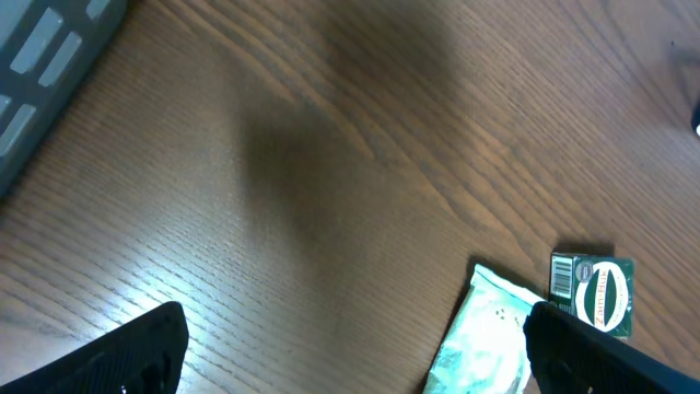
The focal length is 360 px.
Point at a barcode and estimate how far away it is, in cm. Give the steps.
Location: (560, 289)
Opposite edges: (560, 295), (562, 257)
Size in the image = √((562 - 560)² + (295 - 257)²) = 38 px
Real size ≈ 3.0 cm
Distance from the camera = focal length × real size / size in the image = 360 × 3.0 / 38 = 28.4 cm
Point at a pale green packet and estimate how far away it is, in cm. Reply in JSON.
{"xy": [482, 364], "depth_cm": 23.9}
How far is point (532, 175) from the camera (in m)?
0.284
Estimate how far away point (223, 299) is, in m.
0.220
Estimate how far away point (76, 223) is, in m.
0.198
